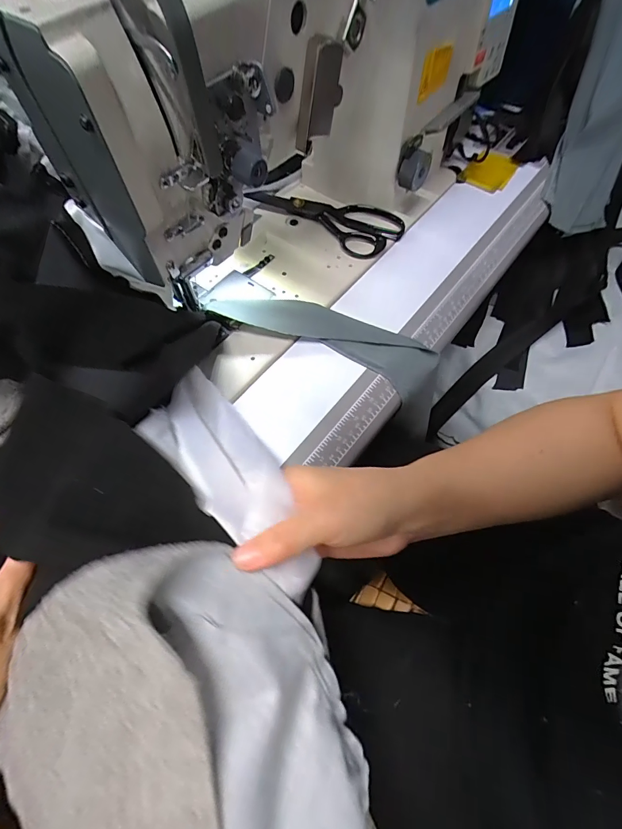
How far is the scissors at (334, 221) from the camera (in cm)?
47.6
